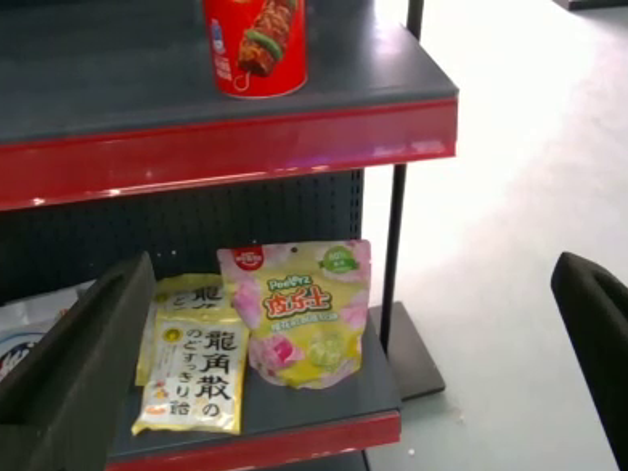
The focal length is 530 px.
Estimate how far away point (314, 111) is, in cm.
35.8
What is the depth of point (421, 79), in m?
0.382
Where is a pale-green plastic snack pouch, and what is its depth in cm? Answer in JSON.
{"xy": [299, 314], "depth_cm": 64.3}
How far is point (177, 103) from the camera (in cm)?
35.7
